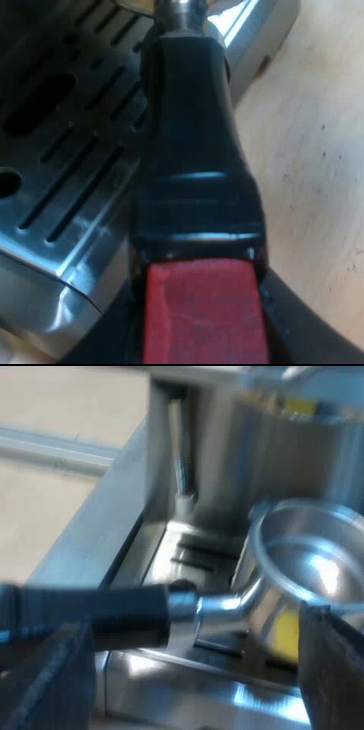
Question: How far off is the glossy black plastic handle at (x=190, y=136) from whoever took this picture?
Answer: About 9.8 cm

Question: Checking: how far is pixel (x=191, y=168) from the glossy black plastic handle at (x=190, y=136)?
Answer: About 1.0 cm

Question: What is the distance between the camera and pixel (x=292, y=176)?
Answer: About 30.5 cm

Question: Camera-to-pixel (x=304, y=170) range?
Answer: About 30.8 cm

Question: Find the depth of pixel (x=297, y=77).
Answer: About 36.1 cm

